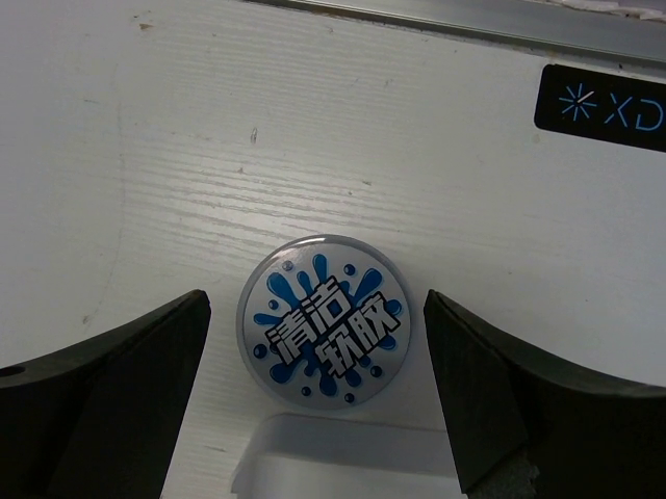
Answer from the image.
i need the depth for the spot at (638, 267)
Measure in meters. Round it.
Around 0.21 meters

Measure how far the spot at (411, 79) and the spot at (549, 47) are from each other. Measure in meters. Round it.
Around 0.08 meters

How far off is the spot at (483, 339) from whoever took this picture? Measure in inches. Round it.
Around 4 inches

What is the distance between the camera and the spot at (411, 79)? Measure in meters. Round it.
Around 0.21 meters

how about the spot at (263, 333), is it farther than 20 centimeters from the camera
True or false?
False

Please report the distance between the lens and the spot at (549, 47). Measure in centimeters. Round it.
Around 21 centimeters

